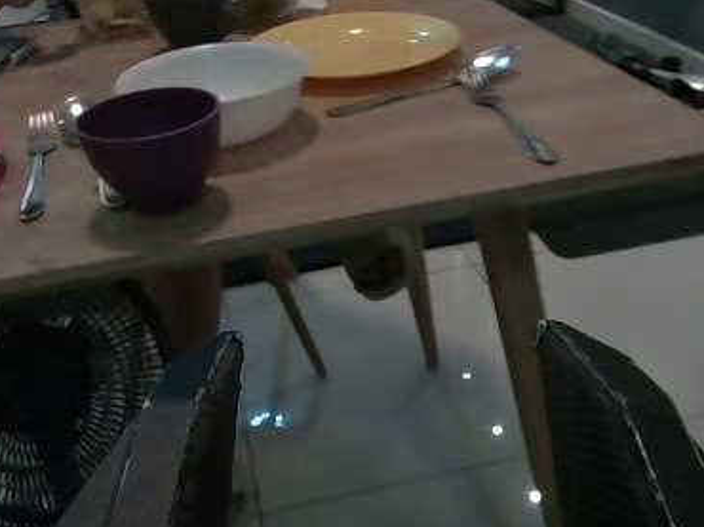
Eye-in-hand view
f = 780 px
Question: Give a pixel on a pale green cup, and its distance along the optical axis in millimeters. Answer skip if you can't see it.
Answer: skip

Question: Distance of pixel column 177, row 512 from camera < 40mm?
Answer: no

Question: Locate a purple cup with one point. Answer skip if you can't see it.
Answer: column 151, row 147

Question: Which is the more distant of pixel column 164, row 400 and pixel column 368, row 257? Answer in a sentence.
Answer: Checking pixel column 164, row 400 against pixel column 368, row 257, the farther from the camera turns out to be pixel column 368, row 257.

